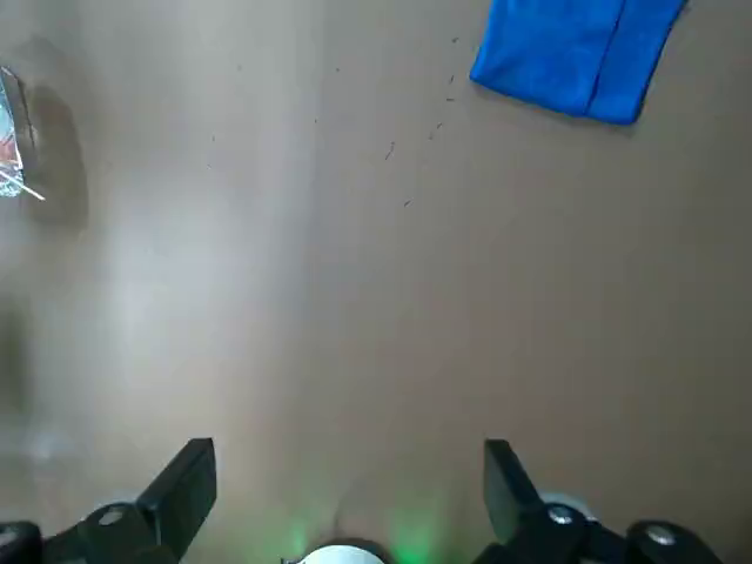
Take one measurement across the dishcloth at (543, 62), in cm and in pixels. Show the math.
Physical span ≈ 17.9 cm
Endpoints: (475, 62), (657, 62)
Span in the image = 657 − 475 = 182 px
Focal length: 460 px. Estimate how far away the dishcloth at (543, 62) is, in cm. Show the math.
Depth = focal length × physical span / span in the image = 460 × 17.9 / 182 = 45.2 cm
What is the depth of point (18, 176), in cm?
47.5
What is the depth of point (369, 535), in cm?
65.8
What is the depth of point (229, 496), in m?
0.65
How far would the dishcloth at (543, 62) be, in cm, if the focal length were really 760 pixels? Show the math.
Depth = focal length × physical span / span in the image = 760 × 17.9 / 182 = 74.7 cm
